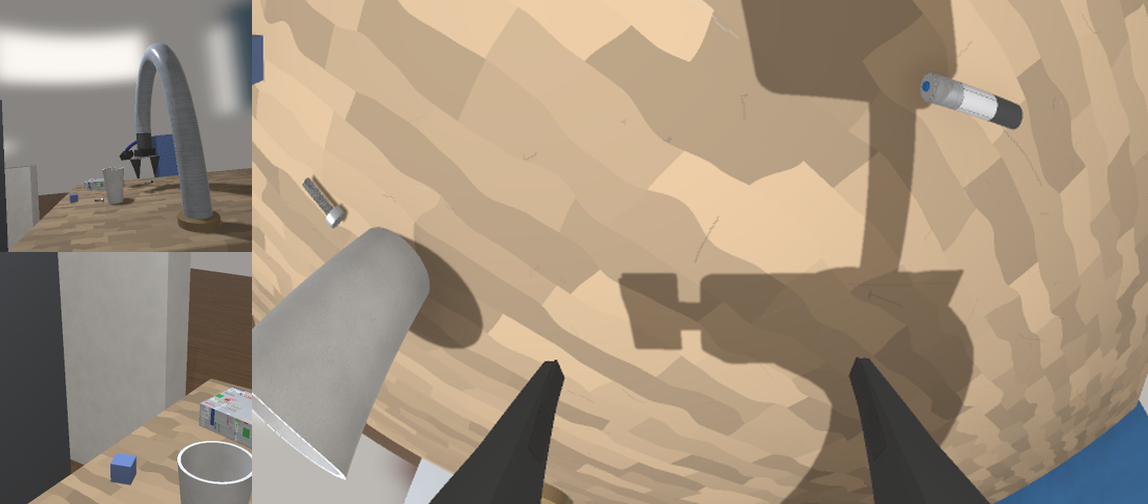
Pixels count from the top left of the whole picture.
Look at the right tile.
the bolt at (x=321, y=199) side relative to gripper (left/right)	Left.
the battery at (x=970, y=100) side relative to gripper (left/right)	Right.
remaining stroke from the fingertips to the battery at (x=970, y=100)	4.0 centimeters.
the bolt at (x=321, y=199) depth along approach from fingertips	5.0 centimeters.
